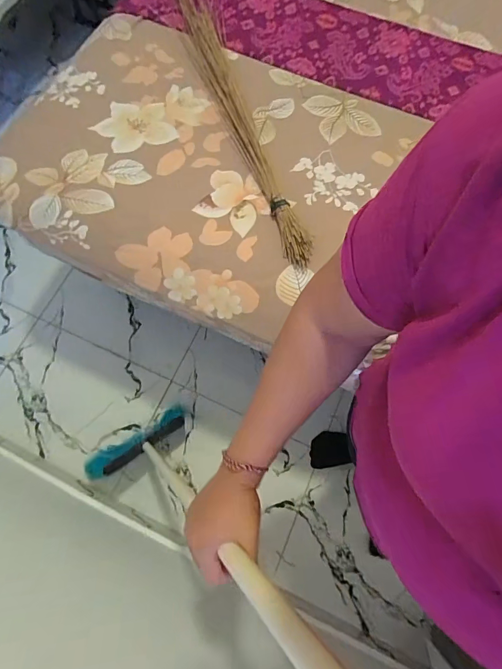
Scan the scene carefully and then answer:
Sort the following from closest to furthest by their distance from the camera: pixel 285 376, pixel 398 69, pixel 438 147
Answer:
pixel 438 147, pixel 285 376, pixel 398 69

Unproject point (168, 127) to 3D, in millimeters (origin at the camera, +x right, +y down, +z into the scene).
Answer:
(-169, -429, 763)

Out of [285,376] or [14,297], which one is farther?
[14,297]

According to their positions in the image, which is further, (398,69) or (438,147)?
(398,69)

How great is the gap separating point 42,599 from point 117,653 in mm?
169

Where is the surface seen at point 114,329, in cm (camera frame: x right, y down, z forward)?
(-44.2, -2.8, 129.7)

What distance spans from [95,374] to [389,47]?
119.6cm

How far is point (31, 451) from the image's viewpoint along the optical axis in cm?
120.1

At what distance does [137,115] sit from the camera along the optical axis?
0.77 m

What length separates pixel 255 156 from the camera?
720 millimetres

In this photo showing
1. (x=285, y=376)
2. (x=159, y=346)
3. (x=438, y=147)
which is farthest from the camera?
(x=159, y=346)

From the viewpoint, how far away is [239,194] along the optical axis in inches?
28.18

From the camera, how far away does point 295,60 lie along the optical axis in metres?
0.80

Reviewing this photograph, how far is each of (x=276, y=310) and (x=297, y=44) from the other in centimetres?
63.6

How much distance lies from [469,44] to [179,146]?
700mm

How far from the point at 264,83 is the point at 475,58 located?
1.562ft

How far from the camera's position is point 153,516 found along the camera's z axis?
1.13 m

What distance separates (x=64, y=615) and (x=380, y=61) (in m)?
1.24

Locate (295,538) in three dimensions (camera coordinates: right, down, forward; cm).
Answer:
(12.8, 54.6, 113.4)

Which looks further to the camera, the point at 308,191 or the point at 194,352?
the point at 194,352

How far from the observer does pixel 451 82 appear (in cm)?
77.0

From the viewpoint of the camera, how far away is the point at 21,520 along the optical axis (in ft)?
3.01

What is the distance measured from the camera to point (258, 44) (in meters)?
0.81
